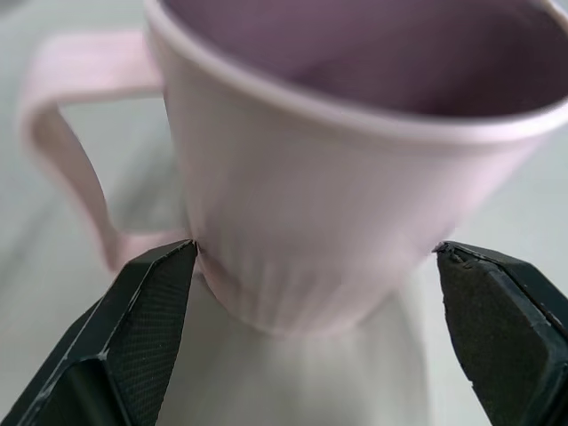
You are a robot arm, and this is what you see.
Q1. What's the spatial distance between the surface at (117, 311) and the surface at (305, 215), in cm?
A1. 3.8 cm

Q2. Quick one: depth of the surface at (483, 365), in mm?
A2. 75 mm

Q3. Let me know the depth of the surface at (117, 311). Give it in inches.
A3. 2.4 in

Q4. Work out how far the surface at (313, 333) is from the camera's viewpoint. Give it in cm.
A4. 11.6 cm

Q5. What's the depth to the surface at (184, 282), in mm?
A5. 87 mm

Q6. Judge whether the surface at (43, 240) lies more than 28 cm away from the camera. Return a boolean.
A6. False

